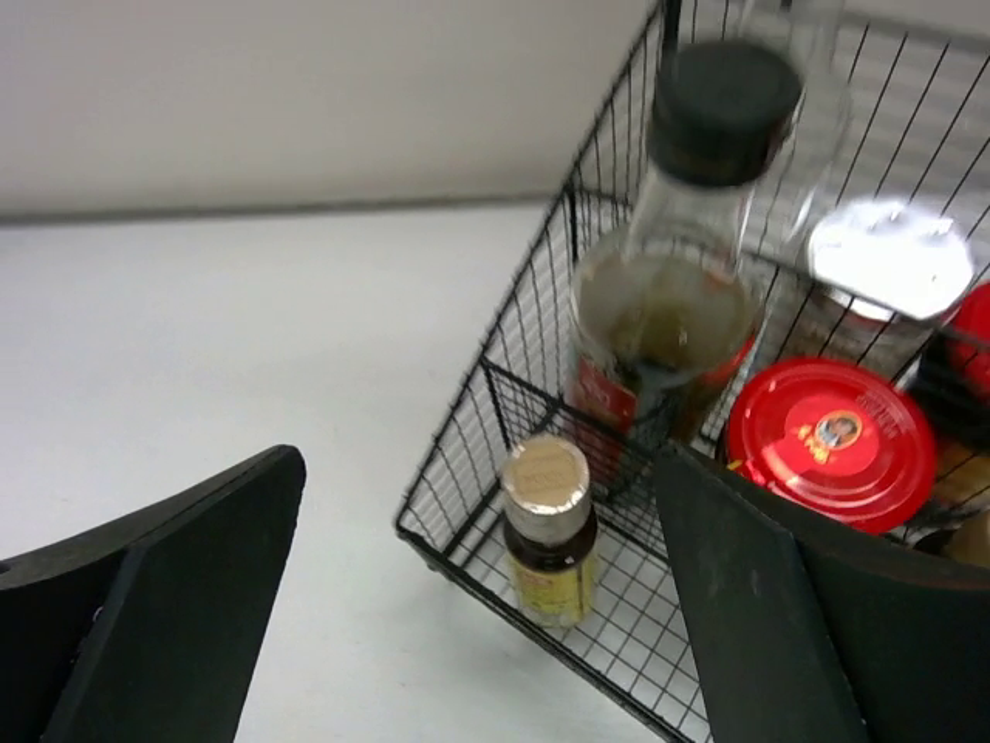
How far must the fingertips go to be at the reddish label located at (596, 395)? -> about 3.2 inches
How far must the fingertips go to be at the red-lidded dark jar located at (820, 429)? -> about 5.0 inches
